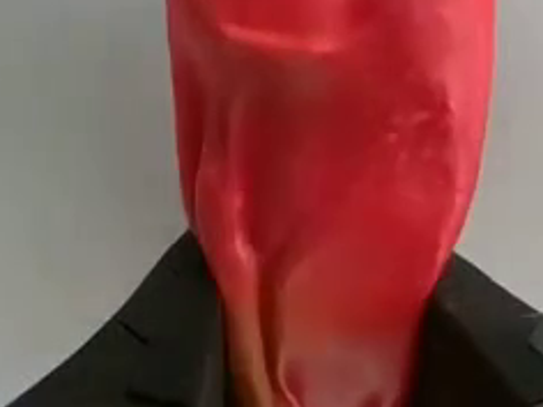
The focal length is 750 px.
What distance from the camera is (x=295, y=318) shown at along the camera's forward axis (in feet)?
0.262

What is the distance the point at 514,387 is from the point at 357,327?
0.060 feet

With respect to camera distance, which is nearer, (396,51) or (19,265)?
(396,51)

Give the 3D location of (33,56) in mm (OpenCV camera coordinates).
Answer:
(-38, -24, 118)

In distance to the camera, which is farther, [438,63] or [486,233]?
[486,233]

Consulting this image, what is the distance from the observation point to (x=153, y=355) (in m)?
0.069

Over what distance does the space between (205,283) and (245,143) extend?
0.018 metres

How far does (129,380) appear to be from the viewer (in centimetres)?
6.5

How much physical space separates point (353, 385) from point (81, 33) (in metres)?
0.070

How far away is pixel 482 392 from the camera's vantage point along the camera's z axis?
73 millimetres

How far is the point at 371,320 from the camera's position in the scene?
0.264 ft

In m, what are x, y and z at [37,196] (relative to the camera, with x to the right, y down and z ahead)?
(-0.040, -0.001, 0.126)

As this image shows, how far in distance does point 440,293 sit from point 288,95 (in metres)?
0.029

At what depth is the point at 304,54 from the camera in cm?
7.0

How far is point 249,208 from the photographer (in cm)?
7.7

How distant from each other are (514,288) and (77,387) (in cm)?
10.1

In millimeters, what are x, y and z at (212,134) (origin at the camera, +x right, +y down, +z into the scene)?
(-6, -7, 76)

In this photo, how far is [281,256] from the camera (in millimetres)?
78

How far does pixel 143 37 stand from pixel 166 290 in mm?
52

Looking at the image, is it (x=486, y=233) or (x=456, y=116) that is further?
(x=486, y=233)

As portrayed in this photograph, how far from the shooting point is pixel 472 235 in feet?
0.456
